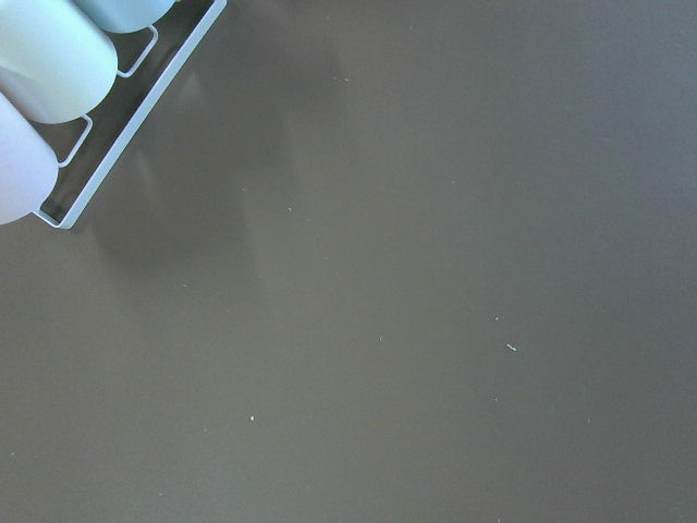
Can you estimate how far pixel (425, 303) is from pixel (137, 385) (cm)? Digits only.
23.3
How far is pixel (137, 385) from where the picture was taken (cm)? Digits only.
39.6
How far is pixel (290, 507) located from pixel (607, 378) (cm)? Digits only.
25.8
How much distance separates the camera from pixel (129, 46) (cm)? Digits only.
39.7
